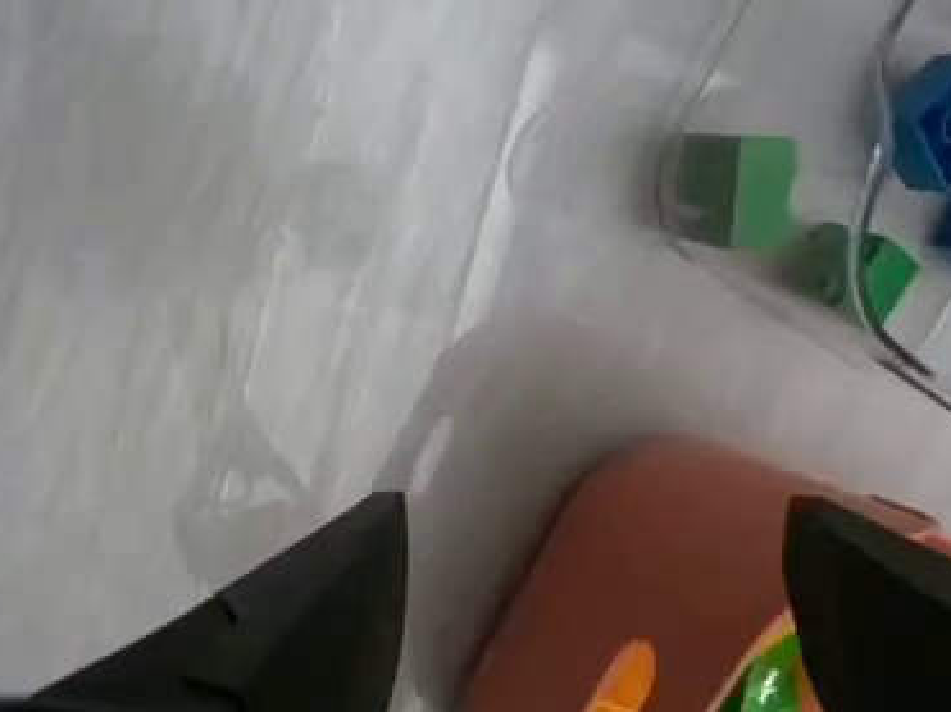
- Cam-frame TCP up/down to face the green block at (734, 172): up
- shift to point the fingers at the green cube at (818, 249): right 97 mm, up 3 mm
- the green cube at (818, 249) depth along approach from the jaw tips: 203 mm
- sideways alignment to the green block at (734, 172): right 53 mm
